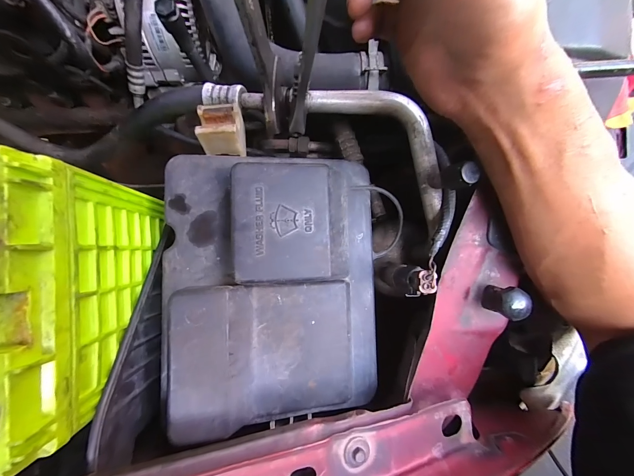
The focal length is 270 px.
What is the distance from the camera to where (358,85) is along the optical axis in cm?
25.4

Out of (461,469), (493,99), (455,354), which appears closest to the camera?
(493,99)

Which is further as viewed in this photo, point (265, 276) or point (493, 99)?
point (265, 276)

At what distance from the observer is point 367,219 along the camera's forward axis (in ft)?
0.864

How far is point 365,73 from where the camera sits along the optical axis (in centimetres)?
25.0

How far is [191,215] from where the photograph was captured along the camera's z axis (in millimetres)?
238

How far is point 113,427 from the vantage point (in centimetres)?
18.8

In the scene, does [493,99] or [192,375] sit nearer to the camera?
[493,99]

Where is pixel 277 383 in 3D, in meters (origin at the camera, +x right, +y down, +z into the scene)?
(-0.034, 0.124, 0.230)

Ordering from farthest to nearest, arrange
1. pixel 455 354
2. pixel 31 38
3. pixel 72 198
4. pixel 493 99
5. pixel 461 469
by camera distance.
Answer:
pixel 31 38, pixel 455 354, pixel 461 469, pixel 72 198, pixel 493 99

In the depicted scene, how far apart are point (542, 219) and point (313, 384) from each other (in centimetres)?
21.4

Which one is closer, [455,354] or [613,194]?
[613,194]

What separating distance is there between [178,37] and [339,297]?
0.288 metres

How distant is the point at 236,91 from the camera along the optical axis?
0.243 m

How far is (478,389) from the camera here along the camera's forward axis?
31.1 cm

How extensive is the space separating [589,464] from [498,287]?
126mm

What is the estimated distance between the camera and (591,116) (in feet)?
0.470

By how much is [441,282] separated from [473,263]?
3.2 cm

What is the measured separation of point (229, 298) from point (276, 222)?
2.78 inches

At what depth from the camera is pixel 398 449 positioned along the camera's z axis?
0.200m

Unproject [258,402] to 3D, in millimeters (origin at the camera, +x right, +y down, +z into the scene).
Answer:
(-49, 138, 226)

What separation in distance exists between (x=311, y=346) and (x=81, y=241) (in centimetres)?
18.6

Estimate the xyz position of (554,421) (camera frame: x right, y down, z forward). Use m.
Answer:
(0.221, 0.170, 0.250)
